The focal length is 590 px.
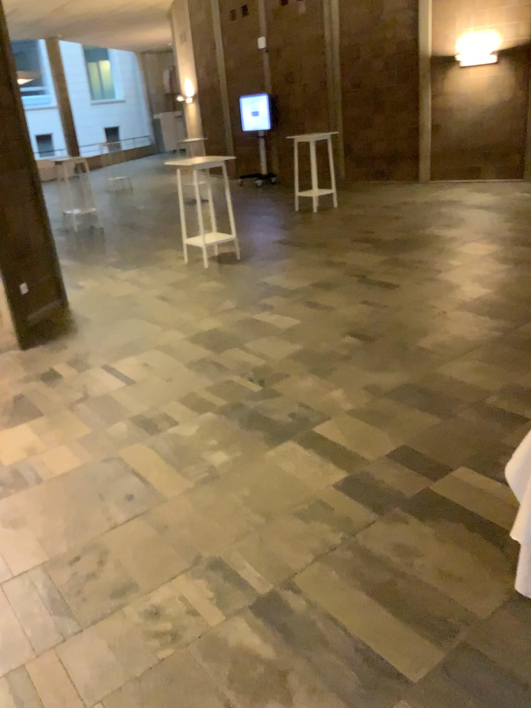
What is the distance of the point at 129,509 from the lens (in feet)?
8.93

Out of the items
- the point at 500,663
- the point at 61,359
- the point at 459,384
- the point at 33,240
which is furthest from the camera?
the point at 33,240

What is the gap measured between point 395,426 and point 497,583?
116 centimetres

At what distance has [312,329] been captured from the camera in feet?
15.2

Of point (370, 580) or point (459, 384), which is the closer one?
point (370, 580)

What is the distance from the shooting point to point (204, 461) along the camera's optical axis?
3.04m

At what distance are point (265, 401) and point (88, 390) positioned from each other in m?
1.25

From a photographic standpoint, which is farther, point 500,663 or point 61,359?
point 61,359

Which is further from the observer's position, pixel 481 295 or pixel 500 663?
pixel 481 295

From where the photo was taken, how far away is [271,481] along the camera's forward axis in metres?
2.83

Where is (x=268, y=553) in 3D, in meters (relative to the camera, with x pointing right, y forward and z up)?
(0.02, 2.37, -0.82)

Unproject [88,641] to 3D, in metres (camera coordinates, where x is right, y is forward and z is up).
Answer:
(-0.60, 2.04, -1.01)

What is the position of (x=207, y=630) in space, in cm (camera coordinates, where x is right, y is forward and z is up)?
(-20, 204, -98)

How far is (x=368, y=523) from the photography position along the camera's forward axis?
8.15 ft

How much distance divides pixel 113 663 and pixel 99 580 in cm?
41

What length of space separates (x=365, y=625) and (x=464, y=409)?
5.26 ft

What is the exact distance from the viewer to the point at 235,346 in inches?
175

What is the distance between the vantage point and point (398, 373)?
3773mm

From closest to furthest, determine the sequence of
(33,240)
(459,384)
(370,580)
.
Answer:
1. (370,580)
2. (459,384)
3. (33,240)

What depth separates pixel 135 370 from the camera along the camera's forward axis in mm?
4188

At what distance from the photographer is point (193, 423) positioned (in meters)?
3.42

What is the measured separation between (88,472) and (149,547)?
736mm

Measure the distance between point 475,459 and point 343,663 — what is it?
1.31 m
